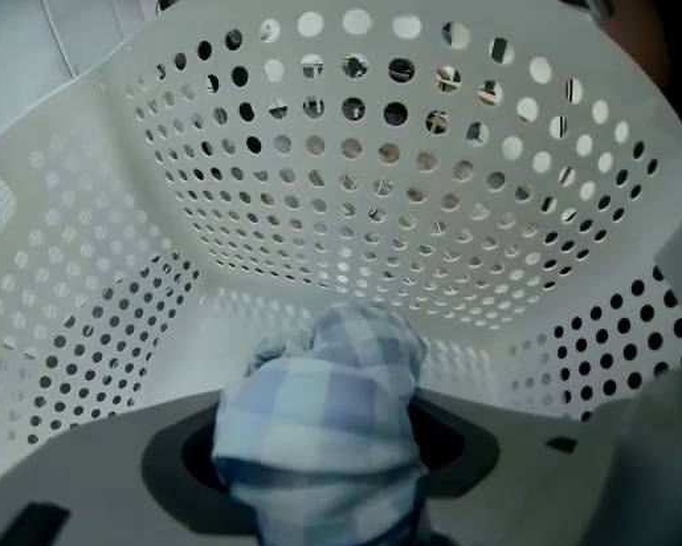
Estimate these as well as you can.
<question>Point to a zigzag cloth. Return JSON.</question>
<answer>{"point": null}</answer>
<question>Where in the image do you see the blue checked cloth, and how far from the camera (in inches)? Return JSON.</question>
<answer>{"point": [326, 420], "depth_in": 1.8}</answer>
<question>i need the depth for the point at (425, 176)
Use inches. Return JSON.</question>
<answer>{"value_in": 3.4}</answer>
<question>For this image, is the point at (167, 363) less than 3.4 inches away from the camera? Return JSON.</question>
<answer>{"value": false}</answer>
